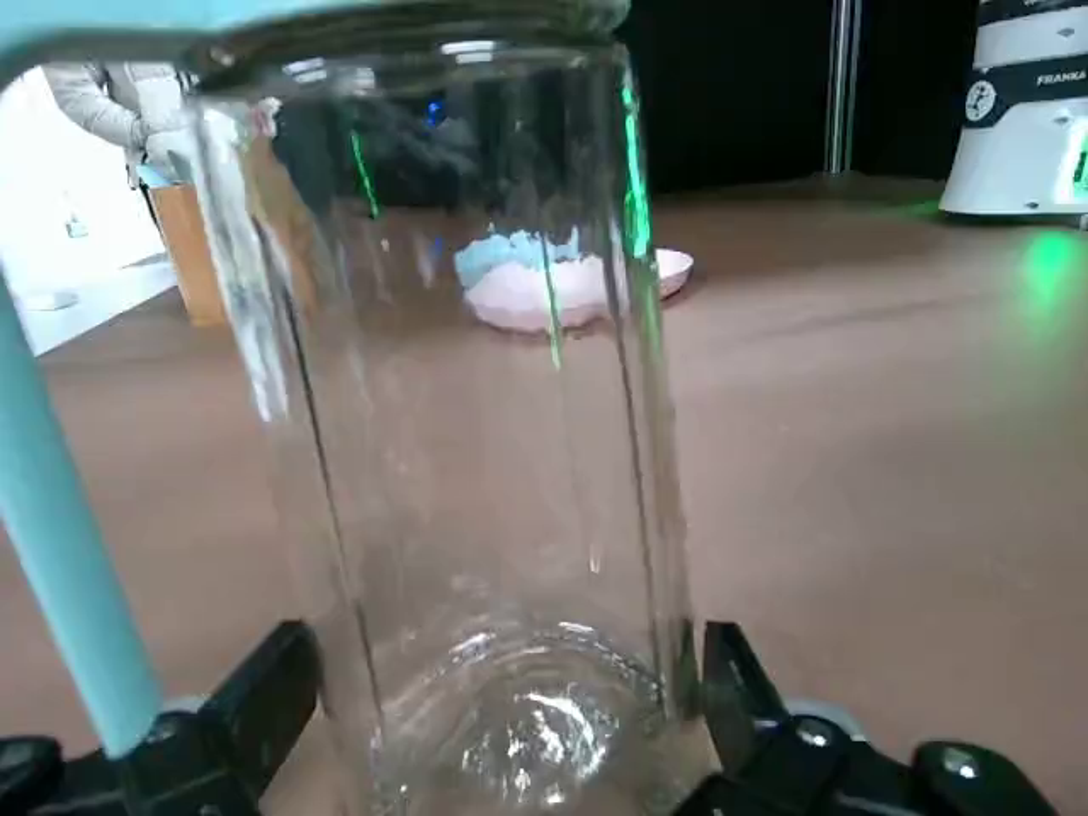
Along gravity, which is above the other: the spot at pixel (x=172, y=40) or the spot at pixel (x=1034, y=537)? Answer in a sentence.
Of the spot at pixel (x=172, y=40) and the spot at pixel (x=1034, y=537), the spot at pixel (x=172, y=40) is higher.
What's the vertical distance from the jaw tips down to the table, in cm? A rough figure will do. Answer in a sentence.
To bring its tips level with the table, the hand must descend 3 cm.
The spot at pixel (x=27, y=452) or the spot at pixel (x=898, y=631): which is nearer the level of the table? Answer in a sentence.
Of the spot at pixel (x=27, y=452) and the spot at pixel (x=898, y=631), the spot at pixel (x=898, y=631) is lower.
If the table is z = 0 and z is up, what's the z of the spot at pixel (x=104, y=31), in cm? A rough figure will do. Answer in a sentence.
Measured up from the table, the spot at pixel (x=104, y=31) is at 16 cm.
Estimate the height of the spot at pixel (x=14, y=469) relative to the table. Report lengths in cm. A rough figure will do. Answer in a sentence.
The spot at pixel (x=14, y=469) is 11 cm above the table.
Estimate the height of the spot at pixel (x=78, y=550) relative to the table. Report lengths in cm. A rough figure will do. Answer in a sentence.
Relative to the table, the height of the spot at pixel (x=78, y=550) is 9 cm.
